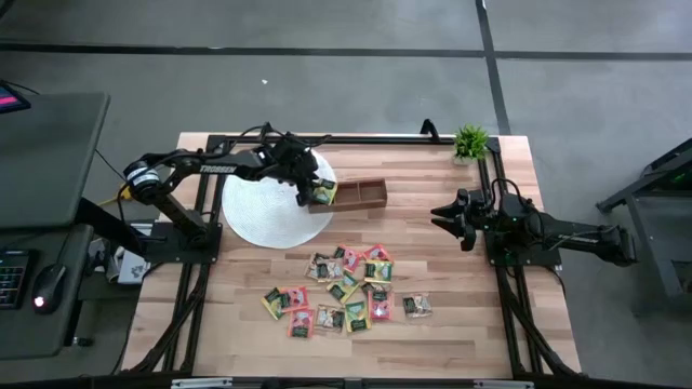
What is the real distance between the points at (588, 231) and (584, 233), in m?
0.013
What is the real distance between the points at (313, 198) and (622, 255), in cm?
79.0
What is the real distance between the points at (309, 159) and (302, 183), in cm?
8.1
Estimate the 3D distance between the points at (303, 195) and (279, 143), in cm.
16.5
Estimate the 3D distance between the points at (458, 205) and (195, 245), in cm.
72.4
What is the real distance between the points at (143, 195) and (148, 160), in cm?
8.3
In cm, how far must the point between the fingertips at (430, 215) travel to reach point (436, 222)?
2.7
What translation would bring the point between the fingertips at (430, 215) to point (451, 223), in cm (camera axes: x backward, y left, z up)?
3.4, -4.4, -1.7
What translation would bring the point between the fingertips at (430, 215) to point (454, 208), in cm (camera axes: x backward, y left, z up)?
-0.3, -6.4, 2.0
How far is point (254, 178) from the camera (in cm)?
86.0
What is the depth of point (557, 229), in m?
0.845
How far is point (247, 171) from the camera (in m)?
0.832
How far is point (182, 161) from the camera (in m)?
0.703
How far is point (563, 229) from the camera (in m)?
0.844
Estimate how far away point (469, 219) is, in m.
0.871
